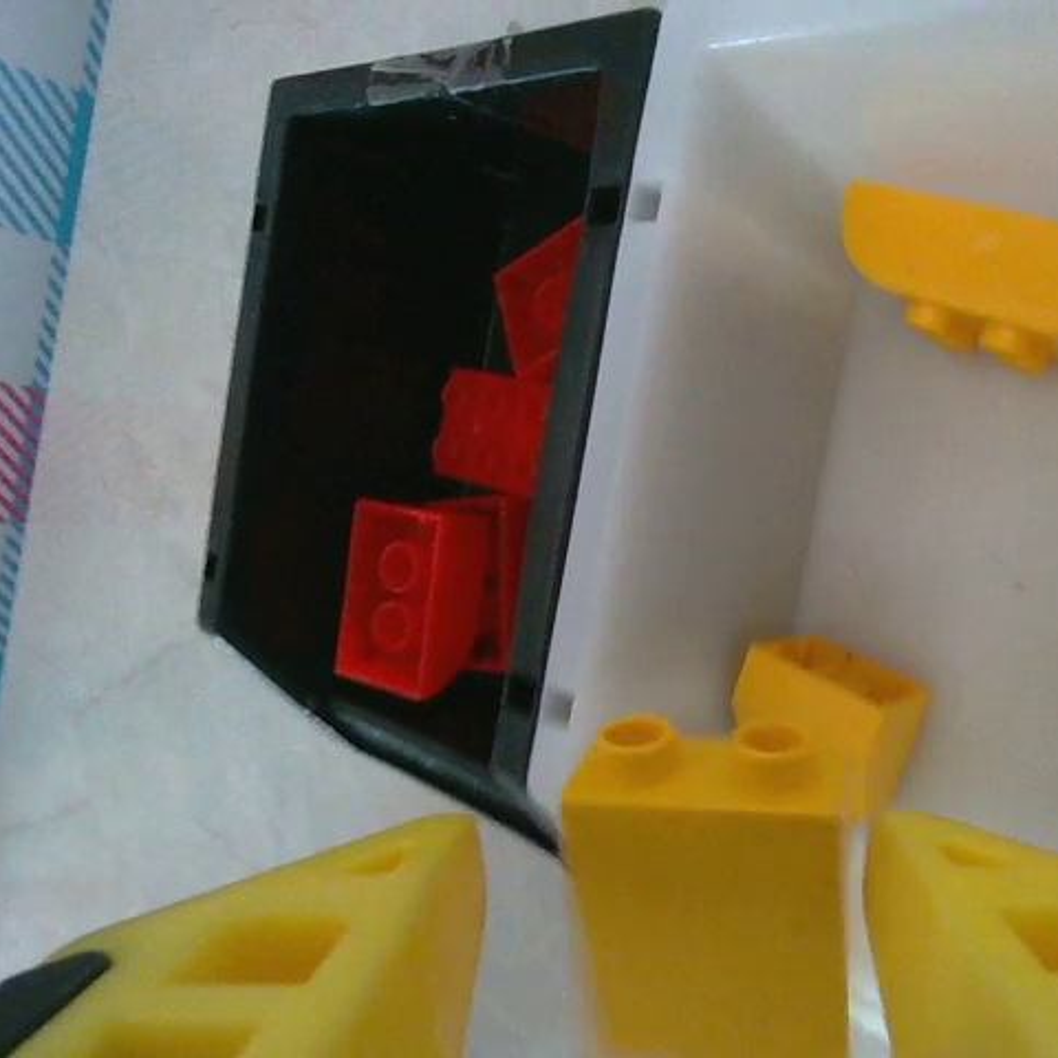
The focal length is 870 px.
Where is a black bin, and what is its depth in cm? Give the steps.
Location: (338, 287)
Edge pixels: (374, 757), (462, 48)
Size in pixels = sqrt((462 - 374)^2 + (757 - 48)^2) = 714 px
Physical size: about 18.8 cm
Depth = focal length * physical size / size in pixels = 870 * 18.8 / 714 = 22.9 cm
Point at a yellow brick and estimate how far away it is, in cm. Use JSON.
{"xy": [702, 871], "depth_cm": 9.1}
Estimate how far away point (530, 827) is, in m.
0.21
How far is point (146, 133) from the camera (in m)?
0.42
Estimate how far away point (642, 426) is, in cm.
16.0
